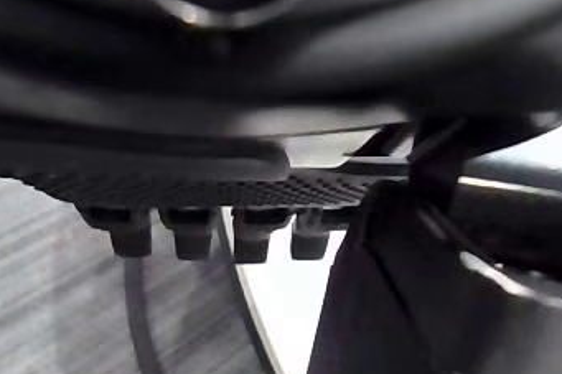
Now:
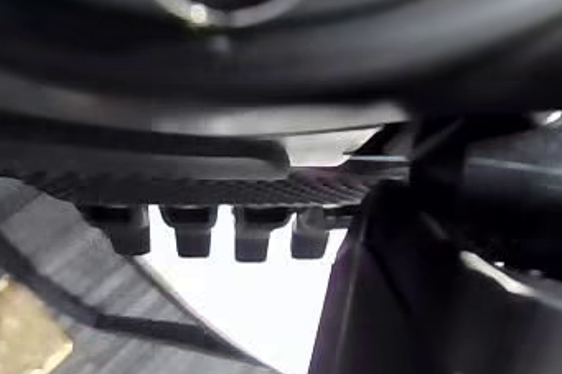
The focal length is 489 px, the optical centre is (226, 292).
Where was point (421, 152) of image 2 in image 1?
on the gripper
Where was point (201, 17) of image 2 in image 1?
moved
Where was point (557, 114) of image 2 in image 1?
moved
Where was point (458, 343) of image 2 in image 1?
on the gripper
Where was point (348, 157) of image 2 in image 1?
on the gripper
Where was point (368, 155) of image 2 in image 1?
on the gripper
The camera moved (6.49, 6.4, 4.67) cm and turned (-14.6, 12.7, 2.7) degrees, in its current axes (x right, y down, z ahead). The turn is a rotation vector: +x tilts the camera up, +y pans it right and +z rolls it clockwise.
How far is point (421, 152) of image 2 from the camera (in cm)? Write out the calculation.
In image 1: it moves with the camera, so can't triangulate
Depth: about 5.9 cm
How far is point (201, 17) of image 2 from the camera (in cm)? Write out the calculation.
In image 1: it moved, so can't triangulate
Depth: about 4.5 cm
